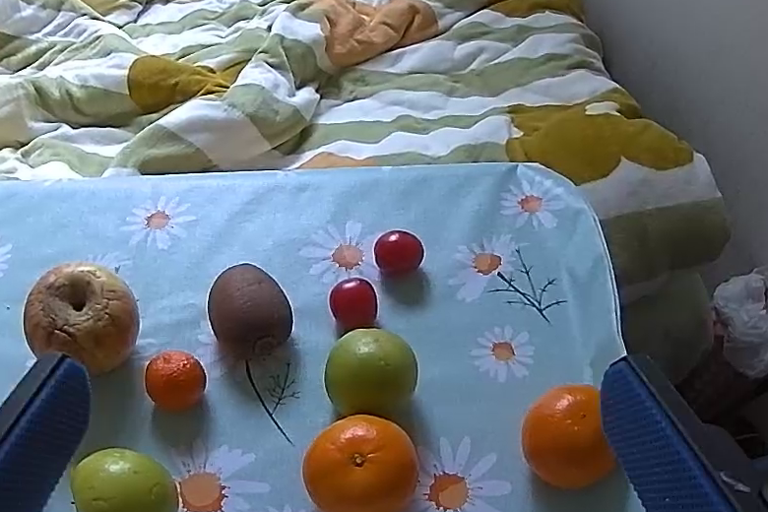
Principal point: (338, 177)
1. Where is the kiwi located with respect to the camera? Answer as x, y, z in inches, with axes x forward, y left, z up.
(13.8, 2.1, -2.8)
